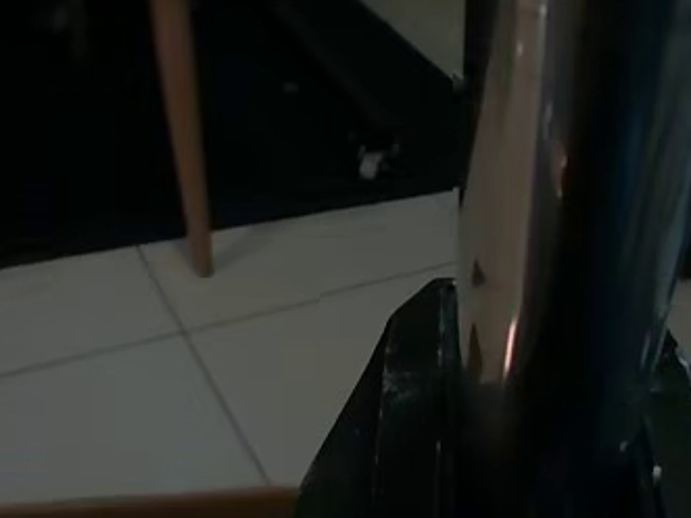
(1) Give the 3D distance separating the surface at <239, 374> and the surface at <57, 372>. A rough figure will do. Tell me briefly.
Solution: Roughly 8 inches in a straight line.
